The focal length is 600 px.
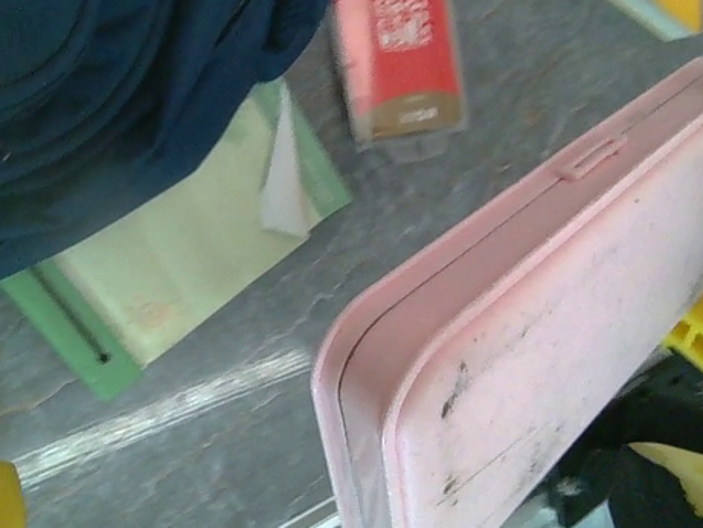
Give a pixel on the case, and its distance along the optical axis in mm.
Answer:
[543,344], 148 mm

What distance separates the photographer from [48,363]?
0.23 m

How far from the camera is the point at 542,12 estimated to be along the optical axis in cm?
38.7

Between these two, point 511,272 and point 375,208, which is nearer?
point 511,272

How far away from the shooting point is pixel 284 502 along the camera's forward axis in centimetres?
30.6

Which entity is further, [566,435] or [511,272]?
[566,435]

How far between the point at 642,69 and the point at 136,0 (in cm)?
40.7

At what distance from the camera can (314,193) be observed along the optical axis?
0.28 metres

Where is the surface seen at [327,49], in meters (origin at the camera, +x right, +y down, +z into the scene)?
(-0.012, -0.107, 0.297)

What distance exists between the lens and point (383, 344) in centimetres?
12.3

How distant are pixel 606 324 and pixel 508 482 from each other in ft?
0.17

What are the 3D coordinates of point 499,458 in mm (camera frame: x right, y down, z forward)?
(37, 49, 154)

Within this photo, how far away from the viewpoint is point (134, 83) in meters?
0.18

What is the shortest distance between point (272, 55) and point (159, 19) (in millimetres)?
47

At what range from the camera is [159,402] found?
26.3cm

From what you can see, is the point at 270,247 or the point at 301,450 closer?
the point at 270,247

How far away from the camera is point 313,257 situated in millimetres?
303

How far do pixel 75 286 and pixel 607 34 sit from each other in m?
0.39
